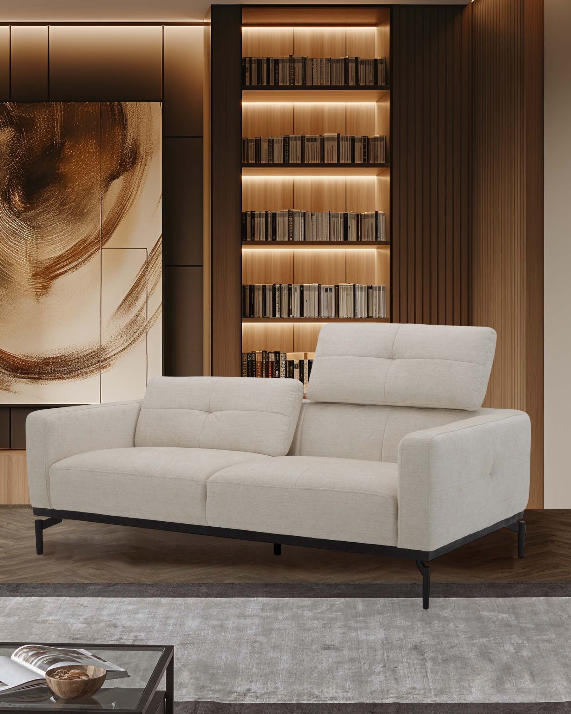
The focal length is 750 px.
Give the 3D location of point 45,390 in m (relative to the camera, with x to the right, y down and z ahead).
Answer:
(-1.66, 0.23, 5.18)

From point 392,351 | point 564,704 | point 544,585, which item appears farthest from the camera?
point 392,351

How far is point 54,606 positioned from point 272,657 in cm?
86

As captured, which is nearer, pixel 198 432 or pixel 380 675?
pixel 380 675

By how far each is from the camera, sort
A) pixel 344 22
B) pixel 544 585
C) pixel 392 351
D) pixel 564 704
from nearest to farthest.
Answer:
pixel 564 704 < pixel 544 585 < pixel 392 351 < pixel 344 22

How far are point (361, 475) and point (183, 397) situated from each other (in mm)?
1141

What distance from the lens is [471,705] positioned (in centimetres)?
184

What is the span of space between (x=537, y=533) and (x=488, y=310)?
1.52 metres

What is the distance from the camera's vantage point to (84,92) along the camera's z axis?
5.24 metres

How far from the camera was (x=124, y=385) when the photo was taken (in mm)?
5191

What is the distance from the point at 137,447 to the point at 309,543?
3.45ft

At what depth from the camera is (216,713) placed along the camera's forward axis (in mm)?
1791

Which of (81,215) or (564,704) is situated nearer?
(564,704)

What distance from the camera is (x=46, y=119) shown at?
5.08 metres

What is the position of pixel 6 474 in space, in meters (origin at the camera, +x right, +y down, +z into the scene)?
(-1.91, 0.81, 5.12)

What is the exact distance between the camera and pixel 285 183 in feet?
17.0

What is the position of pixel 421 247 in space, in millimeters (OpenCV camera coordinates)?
(884, -709, 4871)

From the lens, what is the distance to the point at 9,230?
5.08 metres

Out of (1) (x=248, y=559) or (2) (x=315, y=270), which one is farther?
(2) (x=315, y=270)

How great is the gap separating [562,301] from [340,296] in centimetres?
145

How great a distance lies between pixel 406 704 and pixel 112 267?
390 cm

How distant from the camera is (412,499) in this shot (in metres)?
2.55

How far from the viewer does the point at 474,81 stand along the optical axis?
4824mm
